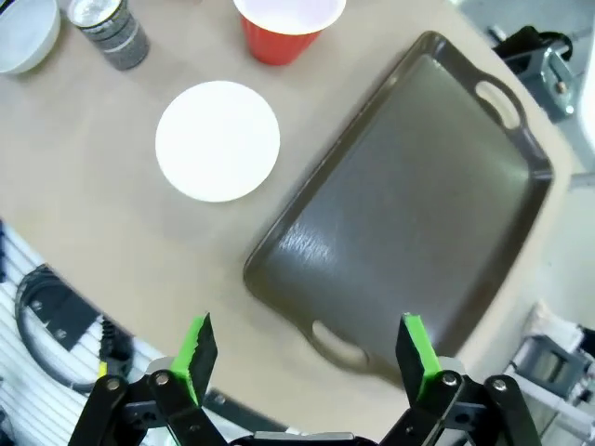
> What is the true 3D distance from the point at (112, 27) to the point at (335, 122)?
Close to 0.249 m.
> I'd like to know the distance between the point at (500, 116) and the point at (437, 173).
I get 0.145 m.
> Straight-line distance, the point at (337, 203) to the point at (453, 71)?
approx 0.238 m
